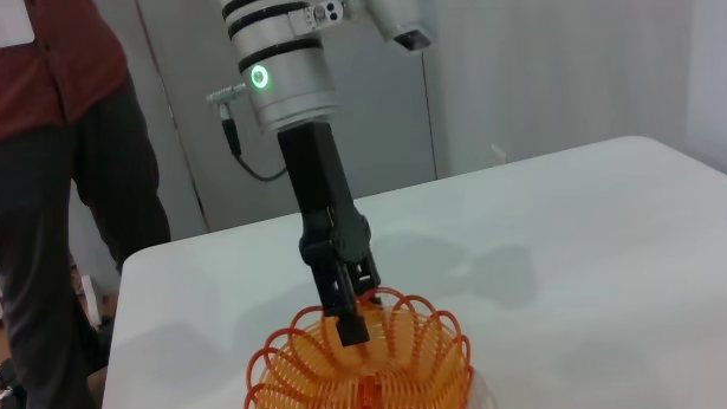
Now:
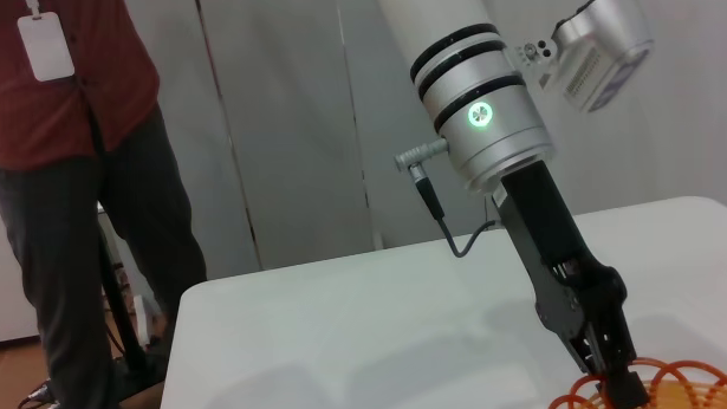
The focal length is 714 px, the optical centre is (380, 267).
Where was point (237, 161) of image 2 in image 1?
[179, 131]
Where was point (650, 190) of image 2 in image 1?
[592, 136]
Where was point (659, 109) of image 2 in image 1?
[597, 52]
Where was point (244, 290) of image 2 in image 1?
[189, 253]
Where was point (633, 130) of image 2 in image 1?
[573, 76]
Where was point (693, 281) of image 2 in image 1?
[634, 217]
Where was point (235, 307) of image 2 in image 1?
[181, 270]
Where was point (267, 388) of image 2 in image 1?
[217, 346]
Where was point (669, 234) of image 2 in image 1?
[610, 174]
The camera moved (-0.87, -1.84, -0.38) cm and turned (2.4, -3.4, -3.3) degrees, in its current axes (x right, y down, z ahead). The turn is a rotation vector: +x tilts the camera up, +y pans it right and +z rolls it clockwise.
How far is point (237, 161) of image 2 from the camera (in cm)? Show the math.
Match in image 1: (179, 131)
Lens distortion: small
With the camera's turn undone = (179, 131) rotated by (-2.4, 3.4, 3.3) degrees = (232, 154)
Disparity in y = 154 − 161 = -7 px, too small to triangulate
Depth by eye ≈ 201.8 cm
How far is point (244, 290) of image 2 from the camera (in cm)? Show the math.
Match in image 1: (189, 253)
Lens distortion: small
With the camera's turn undone = (189, 253) rotated by (-2.4, 3.4, 3.3) degrees = (234, 273)
Disparity in y = 273 − 290 = -17 px
Pixels from centre = 273 − 267 = 6 px
Depth = (focal length × move down − pixels from centre × move ahead) / disparity = (714 × (-1.84) − 6 × (-0.38)) / (-17) = (-1313.76 − (-2.28)) / (-17) = -1311.48 / (-17) = 77.1 cm
